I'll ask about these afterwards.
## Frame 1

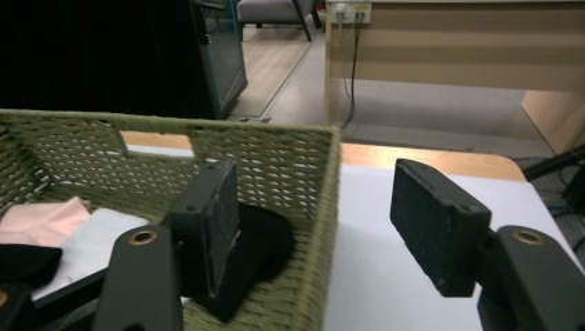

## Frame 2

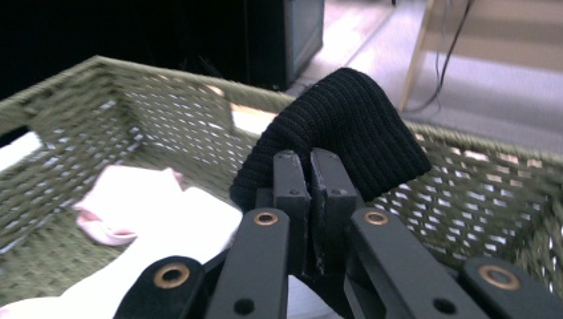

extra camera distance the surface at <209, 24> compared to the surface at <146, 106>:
1.06 meters
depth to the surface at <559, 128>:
1.34 meters
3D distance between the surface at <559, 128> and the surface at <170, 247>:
1.78 meters
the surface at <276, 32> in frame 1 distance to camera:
3.47 meters
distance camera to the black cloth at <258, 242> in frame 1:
0.28 meters
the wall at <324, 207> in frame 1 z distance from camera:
0.19 meters
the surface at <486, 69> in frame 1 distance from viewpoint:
1.31 meters
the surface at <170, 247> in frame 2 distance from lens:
0.24 meters
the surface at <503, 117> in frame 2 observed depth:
1.42 meters
